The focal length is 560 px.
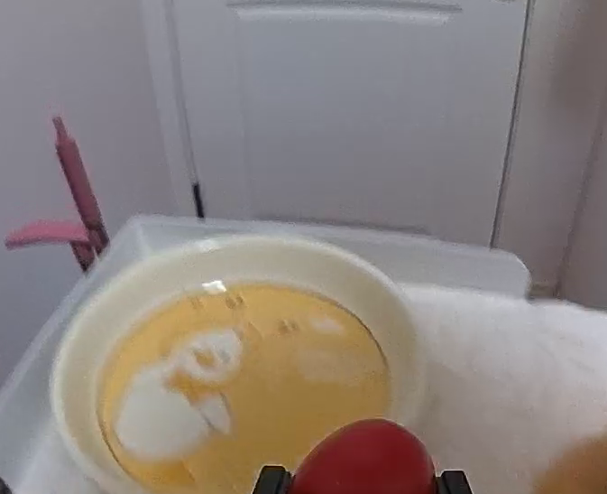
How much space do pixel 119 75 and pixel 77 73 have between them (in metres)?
0.146

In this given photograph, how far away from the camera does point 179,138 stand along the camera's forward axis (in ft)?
4.237

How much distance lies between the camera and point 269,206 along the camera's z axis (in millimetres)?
1373

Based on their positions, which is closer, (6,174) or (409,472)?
(409,472)

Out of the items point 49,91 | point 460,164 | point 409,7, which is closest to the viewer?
point 49,91

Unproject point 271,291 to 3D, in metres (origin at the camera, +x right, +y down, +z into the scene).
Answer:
(-0.020, 0.027, 0.350)

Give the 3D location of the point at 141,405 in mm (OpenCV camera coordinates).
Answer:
(-89, 82, 283)

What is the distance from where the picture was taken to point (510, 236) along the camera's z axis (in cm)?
126.9

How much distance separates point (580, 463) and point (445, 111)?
103.5cm

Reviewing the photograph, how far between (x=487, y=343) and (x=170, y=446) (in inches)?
7.43

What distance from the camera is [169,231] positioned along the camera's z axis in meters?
0.371

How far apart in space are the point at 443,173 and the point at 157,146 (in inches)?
25.89

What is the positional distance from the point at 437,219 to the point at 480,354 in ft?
3.335

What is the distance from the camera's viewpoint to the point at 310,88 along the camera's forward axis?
116.8 cm

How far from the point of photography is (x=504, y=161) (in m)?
1.159

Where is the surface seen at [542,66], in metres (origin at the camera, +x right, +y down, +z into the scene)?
(0.464, -0.382, 1.012)

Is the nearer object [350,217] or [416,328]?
[416,328]

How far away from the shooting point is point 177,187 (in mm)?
1369

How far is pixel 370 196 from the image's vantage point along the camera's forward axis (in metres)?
1.301

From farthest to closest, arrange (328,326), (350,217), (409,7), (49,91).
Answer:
(350,217)
(409,7)
(49,91)
(328,326)

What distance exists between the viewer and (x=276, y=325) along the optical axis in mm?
329

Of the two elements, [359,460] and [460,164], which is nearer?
[359,460]

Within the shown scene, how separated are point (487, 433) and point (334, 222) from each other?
3.655ft
